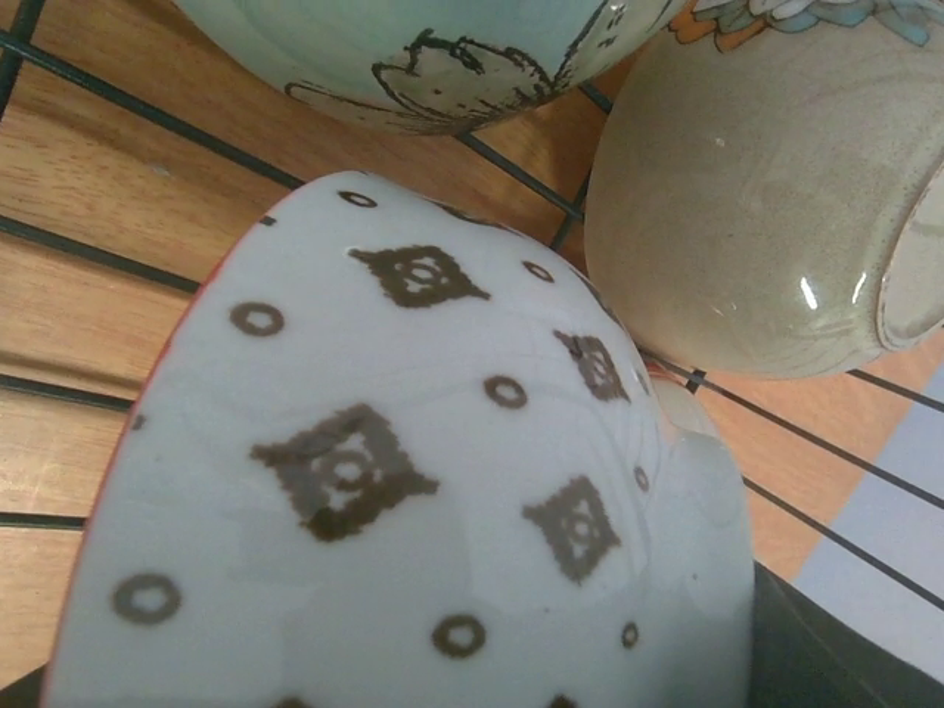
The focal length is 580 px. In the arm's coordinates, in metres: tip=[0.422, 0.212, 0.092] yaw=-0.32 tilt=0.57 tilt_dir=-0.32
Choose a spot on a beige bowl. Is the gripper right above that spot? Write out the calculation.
Beige bowl: pixel (752, 193)
Spot straight below the gripper: (311, 366)
Gap right in the image ~ 0.080 m
Gap up in the image ~ 0.049 m
Image right, in the arm's axes = (cos(yaw), sin(yaw)) = (cos(-0.32), sin(-0.32)) = (0.949, -0.315)
Image up, in the arm's axes = (-sin(yaw), cos(yaw)) = (0.315, 0.949)
Move = gap right * image right + gap up * image up = 0.080 * (0.949, -0.315) + 0.049 * (0.315, 0.949) = (0.091, 0.021) m
Target = tip + move = (0.422, 0.212) + (0.091, 0.021) = (0.513, 0.233) m
Length of the move = sqrt(0.091**2 + 0.021**2) = 0.093 m
Lined up (within 0.02 m)? 0.093 >= 0.02, so no
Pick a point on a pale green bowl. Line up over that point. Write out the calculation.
Pale green bowl: pixel (428, 52)
Spot straight below the gripper: (311, 366)
Gap right in the image ~ 0.007 m
Gap up in the image ~ 0.075 m
Image right, in the arm's axes = (cos(yaw), sin(yaw)) = (cos(-0.32), sin(-0.32)) = (0.949, -0.315)
Image up, in the arm's axes = (-sin(yaw), cos(yaw)) = (0.315, 0.949)
Move = gap right * image right + gap up * image up = 0.007 * (0.949, -0.315) + 0.075 * (0.315, 0.949) = (0.030, 0.069) m
Target = tip + move = (0.422, 0.212) + (0.030, 0.069) = (0.452, 0.281) m
Length of the move = sqrt(0.030**2 + 0.069**2) = 0.075 m
Lined up already (within 0.02 m)? 0.075 >= 0.02, so no
